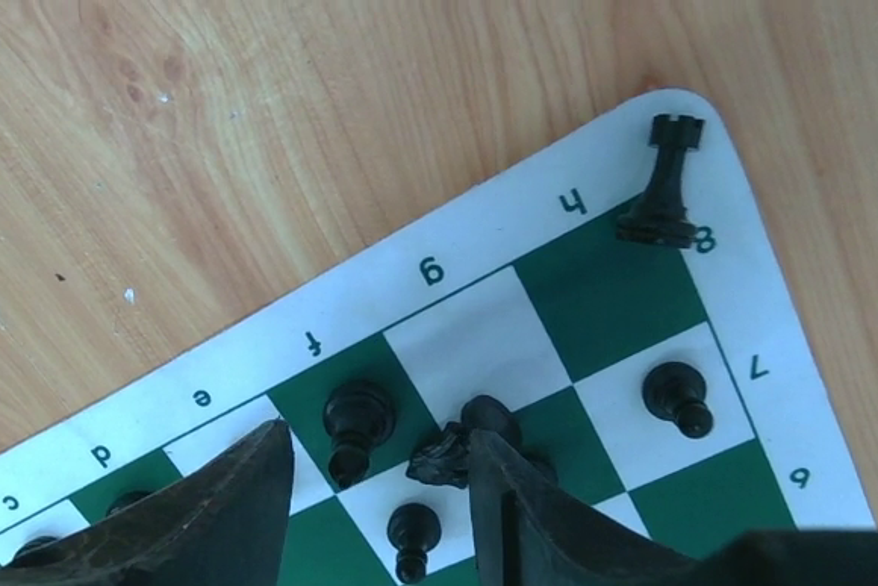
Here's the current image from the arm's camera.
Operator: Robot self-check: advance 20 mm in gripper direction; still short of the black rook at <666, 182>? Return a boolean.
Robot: true
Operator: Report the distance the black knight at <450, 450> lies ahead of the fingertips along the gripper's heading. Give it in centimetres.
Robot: Approx. 0.9 cm.
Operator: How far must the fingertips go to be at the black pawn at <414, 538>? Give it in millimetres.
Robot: I'd put it at 48 mm.
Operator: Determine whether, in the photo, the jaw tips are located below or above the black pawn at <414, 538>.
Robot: In the photo, the jaw tips are above the black pawn at <414, 538>.
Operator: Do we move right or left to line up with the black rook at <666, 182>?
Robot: Right!
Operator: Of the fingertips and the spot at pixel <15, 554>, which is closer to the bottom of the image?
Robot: The spot at pixel <15, 554> is closer to the bottom edge than the fingertips.
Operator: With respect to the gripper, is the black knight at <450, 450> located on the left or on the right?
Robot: That's right.
